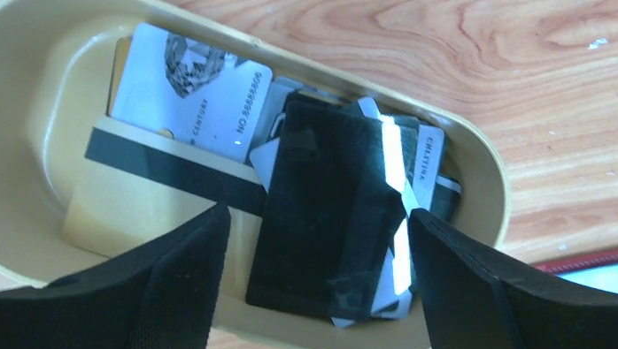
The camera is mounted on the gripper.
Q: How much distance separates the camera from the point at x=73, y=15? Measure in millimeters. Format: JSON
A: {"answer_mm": 141}
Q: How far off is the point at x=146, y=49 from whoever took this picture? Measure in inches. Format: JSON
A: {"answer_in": 5.8}
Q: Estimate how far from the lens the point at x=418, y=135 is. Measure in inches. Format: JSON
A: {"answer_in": 6.1}
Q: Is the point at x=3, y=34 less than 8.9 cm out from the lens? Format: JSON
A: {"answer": false}
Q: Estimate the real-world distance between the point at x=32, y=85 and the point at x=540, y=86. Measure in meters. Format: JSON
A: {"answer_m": 0.222}
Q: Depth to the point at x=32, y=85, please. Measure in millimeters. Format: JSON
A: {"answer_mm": 152}
